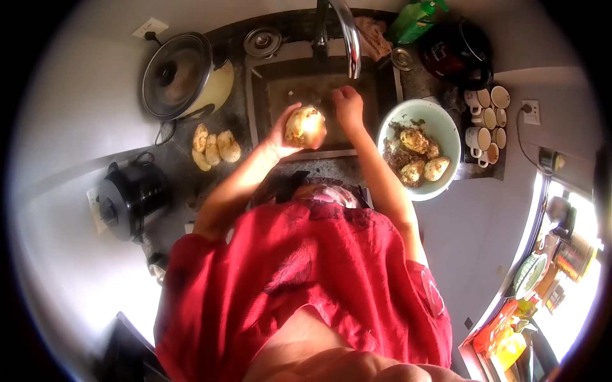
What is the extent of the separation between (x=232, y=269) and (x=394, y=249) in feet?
0.730

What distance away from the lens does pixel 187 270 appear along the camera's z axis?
19.3 centimetres

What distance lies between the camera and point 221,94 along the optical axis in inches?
18.15

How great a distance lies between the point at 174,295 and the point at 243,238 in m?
0.119

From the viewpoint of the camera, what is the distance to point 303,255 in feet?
0.755

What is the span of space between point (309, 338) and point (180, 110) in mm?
505

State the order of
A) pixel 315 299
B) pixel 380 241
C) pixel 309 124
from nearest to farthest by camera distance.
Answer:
1. pixel 315 299
2. pixel 380 241
3. pixel 309 124

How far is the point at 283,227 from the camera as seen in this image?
10.34 inches

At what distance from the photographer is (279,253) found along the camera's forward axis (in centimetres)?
23.6

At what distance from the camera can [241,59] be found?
0.491 metres

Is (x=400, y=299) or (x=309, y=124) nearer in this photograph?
(x=400, y=299)

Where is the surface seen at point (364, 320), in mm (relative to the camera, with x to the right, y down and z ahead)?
(55, 130, 167)

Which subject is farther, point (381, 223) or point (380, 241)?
point (381, 223)

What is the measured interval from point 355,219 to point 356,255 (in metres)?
0.084

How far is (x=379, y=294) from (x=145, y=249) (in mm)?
976

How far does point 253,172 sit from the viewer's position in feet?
1.305

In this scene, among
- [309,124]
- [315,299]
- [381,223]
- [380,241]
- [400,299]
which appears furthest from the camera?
[309,124]

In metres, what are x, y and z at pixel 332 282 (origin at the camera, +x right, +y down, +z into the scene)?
(0.025, 0.102, 0.211)

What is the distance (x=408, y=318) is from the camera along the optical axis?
0.179 metres

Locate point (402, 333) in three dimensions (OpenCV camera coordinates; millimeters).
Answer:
(104, 156, 161)

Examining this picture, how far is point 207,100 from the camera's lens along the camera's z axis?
411 mm

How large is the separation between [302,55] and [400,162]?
450 mm
